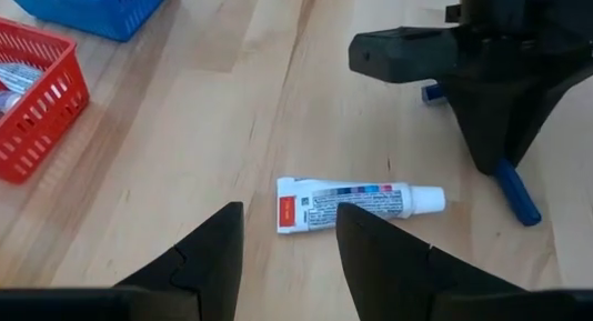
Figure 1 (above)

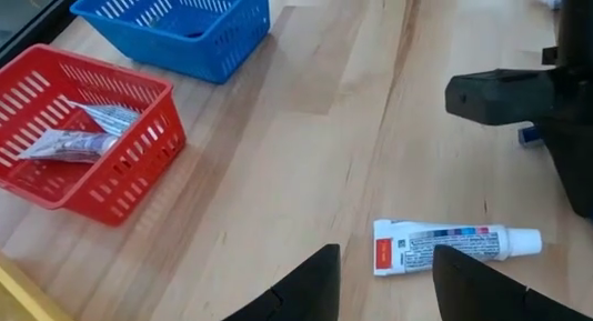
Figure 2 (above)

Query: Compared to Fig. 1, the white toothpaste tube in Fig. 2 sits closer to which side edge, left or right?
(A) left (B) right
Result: (B)
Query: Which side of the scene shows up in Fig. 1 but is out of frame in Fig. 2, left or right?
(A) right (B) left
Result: (A)
